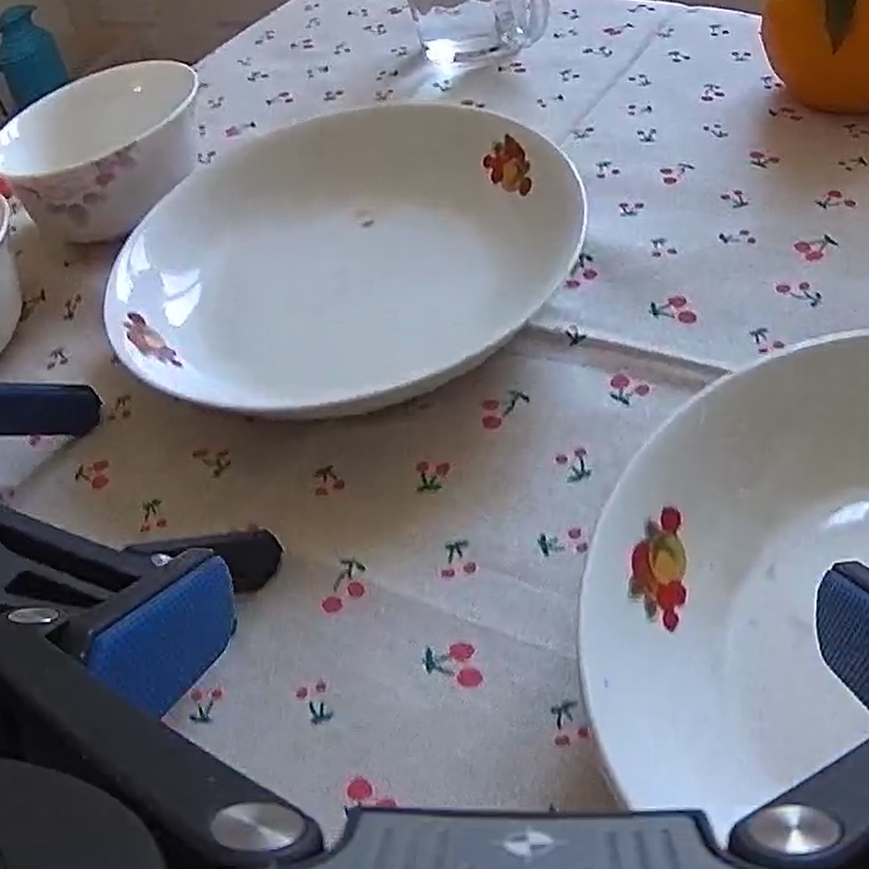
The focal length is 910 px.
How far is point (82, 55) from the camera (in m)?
1.675
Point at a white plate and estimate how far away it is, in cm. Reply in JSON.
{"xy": [345, 262], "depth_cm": 36.8}
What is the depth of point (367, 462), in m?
0.286
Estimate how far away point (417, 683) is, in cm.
22.8
